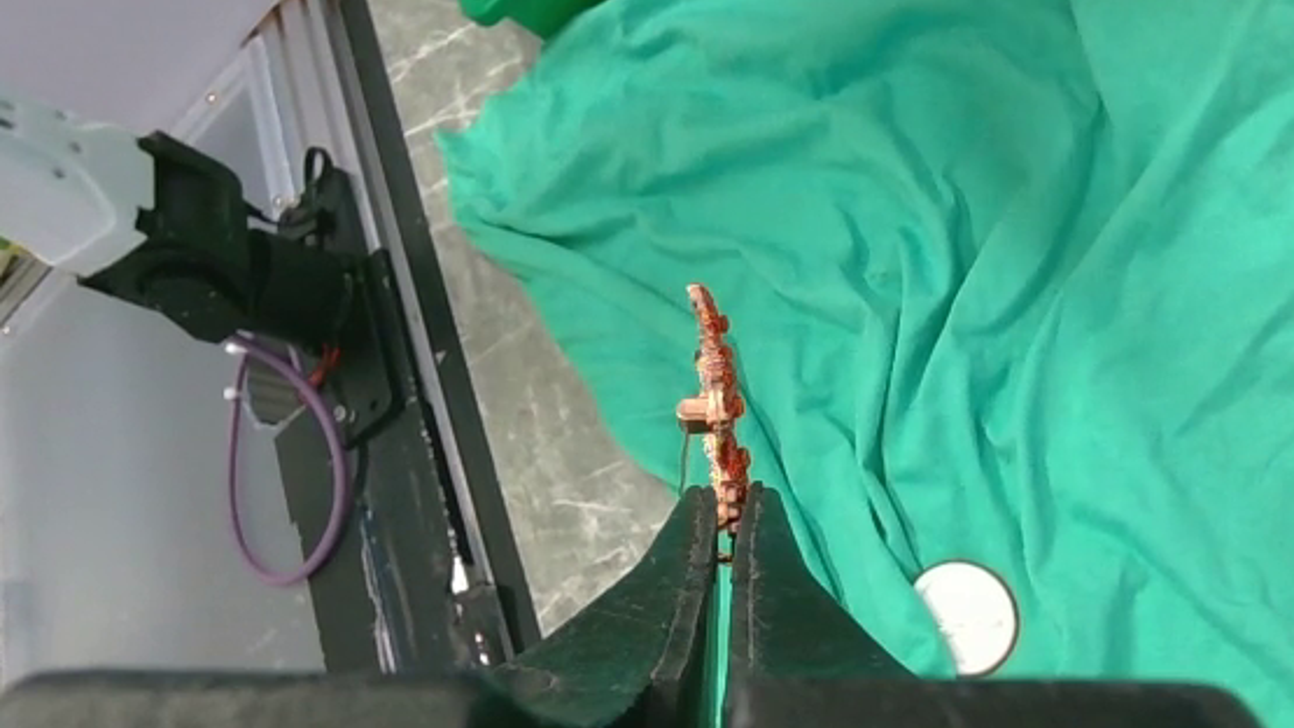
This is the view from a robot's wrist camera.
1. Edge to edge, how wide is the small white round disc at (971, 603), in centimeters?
approximately 2.9 centimeters
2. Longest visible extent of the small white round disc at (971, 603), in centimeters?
approximately 4.0 centimeters
